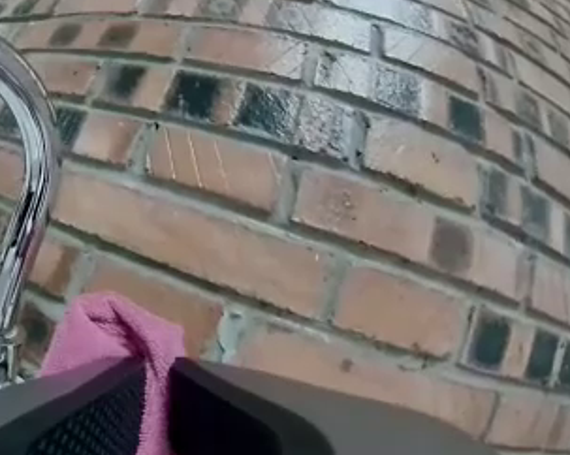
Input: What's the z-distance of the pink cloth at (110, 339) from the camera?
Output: 9.2cm
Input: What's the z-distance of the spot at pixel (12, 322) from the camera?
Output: 11.4cm
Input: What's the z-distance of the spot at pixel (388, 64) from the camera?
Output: 27.0cm
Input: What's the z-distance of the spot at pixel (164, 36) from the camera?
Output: 23.6cm
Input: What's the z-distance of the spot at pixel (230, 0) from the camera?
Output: 25.8cm
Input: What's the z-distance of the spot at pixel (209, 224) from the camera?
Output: 21.2cm
